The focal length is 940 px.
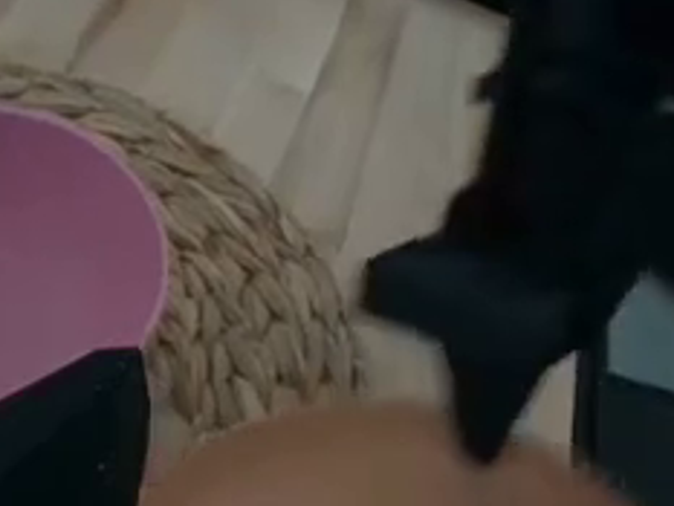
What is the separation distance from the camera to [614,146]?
0.956 feet

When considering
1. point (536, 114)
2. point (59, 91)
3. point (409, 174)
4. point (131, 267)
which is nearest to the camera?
point (536, 114)

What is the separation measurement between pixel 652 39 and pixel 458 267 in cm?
8.5

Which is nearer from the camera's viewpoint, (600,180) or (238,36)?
(600,180)

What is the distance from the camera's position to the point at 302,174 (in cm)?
55.4

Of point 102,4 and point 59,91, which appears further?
point 102,4

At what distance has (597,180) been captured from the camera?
0.295 meters

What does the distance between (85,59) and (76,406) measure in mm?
499

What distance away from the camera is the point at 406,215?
561 millimetres

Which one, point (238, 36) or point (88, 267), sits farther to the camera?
point (238, 36)

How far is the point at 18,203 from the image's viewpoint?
1.397ft

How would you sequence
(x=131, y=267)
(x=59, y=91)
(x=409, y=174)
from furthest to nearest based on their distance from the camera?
(x=409, y=174)
(x=59, y=91)
(x=131, y=267)

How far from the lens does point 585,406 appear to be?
0.523 meters

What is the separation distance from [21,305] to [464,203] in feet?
0.724

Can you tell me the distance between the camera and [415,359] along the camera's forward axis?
1.647 ft

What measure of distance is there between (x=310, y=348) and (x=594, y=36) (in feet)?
0.800

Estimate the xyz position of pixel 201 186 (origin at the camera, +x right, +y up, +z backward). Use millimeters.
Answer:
(-74, 37, -516)

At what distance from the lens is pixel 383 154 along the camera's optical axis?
58.5 centimetres

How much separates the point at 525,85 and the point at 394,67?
348mm

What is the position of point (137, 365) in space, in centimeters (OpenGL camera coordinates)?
(-2.2, -1.3, -10.6)

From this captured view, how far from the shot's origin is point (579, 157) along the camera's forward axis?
0.294 meters

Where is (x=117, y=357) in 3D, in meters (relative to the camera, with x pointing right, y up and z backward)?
(-0.023, -0.011, -0.102)

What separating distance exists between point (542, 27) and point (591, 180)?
51 millimetres
